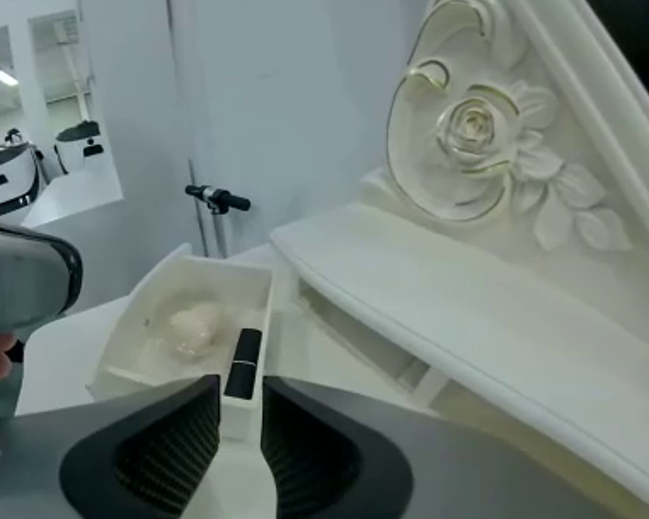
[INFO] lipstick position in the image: (246, 359)
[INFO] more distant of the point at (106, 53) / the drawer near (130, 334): the point at (106, 53)
